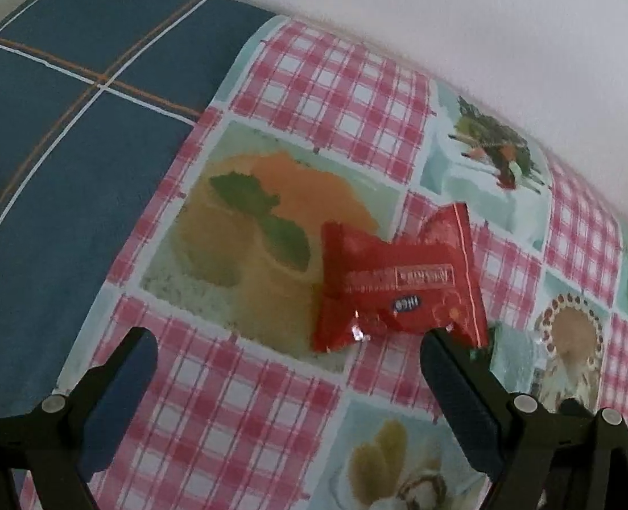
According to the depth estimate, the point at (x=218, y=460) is 14.2 centimeters from the camera.
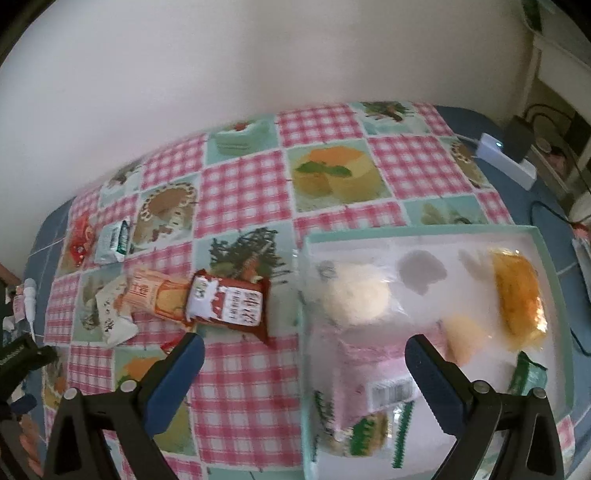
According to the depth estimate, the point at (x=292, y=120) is 35.0 centimeters from the camera.
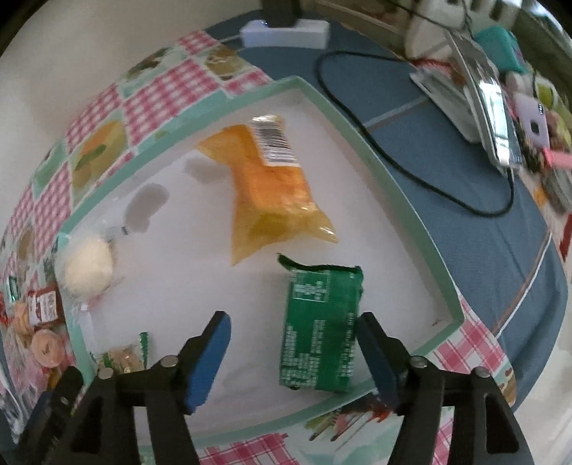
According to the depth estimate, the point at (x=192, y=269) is 16.0 centimeters from the camera.
